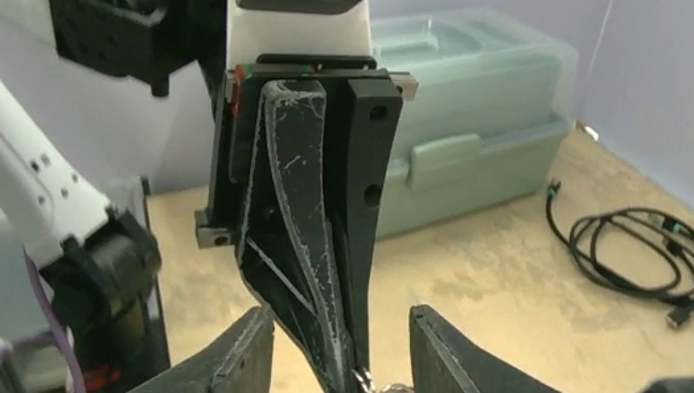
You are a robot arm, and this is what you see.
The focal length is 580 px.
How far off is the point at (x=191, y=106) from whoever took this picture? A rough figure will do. 30 inches
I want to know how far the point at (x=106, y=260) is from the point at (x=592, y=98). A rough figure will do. 33 inches
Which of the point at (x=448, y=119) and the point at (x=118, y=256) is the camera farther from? the point at (x=448, y=119)
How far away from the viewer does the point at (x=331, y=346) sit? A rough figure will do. 9 inches
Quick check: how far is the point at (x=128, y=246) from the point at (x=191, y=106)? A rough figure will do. 13 inches
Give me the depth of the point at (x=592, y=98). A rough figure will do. 39 inches
